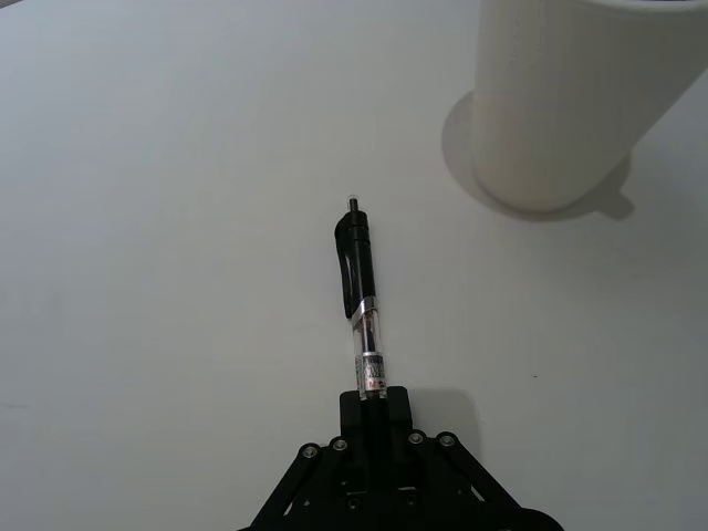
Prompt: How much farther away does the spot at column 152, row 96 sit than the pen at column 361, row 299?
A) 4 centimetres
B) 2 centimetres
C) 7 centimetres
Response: C)

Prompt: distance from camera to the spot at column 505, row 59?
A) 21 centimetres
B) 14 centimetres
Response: B)

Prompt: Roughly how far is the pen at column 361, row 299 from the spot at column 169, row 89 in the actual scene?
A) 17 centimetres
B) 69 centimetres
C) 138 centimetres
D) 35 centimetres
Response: A)

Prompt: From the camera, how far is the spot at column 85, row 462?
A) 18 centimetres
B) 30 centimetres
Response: A)

